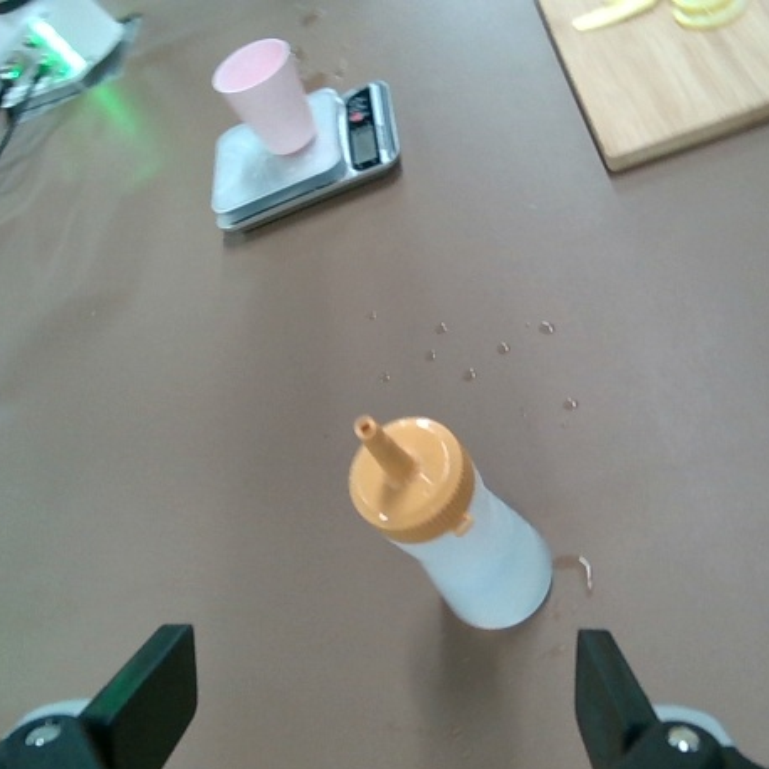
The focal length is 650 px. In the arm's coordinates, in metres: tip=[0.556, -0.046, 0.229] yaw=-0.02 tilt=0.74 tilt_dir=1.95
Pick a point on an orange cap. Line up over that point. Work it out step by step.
Orange cap: at (413, 470)
Where the gripper would land: (561, 725)
Offset right in the image ≈ -0.023 m
Offset up in the image ≈ 0.086 m
Image right, in the arm's axes = (cos(yaw), sin(yaw)) = (cos(-0.02), sin(-0.02)) = (1.000, -0.020)
Image up, in the arm's axes = (-sin(yaw), cos(yaw)) = (0.020, 1.000)
Move = offset right · image right + offset up · image up = -0.023 · (1.000, -0.020) + 0.086 · (0.020, 1.000) = (-0.021, 0.086) m
Goal = tip + move = (0.556, -0.046) + (-0.021, 0.086) = (0.535, 0.040) m
Length of the move = √((-0.021)² + 0.086²) = 0.089 m
Lined up before moving (within 0.02 m)? 0.089 ≥ 0.02, so no
